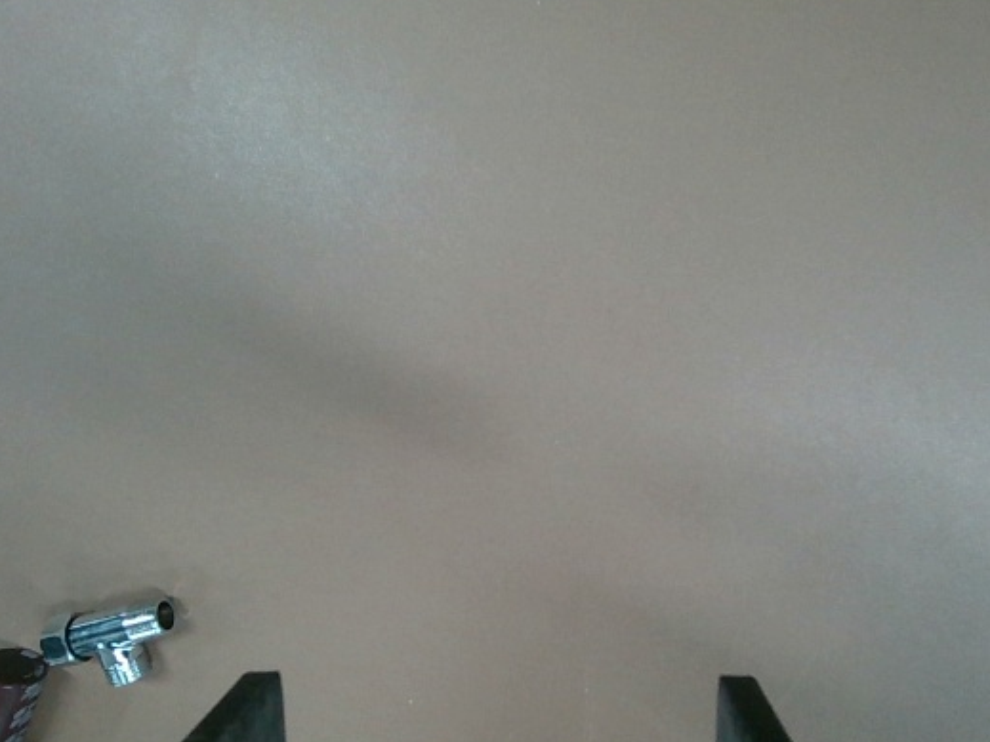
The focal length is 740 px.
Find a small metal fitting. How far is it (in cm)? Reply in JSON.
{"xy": [117, 634], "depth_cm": 35.3}
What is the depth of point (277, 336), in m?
0.34
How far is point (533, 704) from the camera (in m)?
0.37
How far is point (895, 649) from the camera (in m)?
0.35
